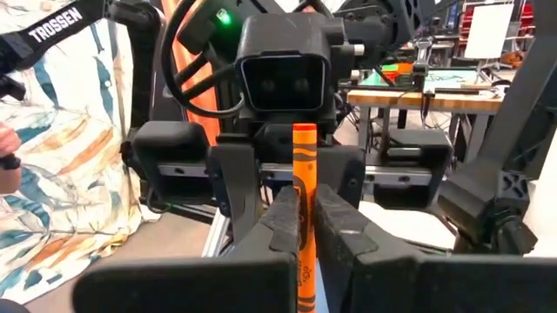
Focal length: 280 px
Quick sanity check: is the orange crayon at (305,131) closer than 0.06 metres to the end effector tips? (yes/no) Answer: yes
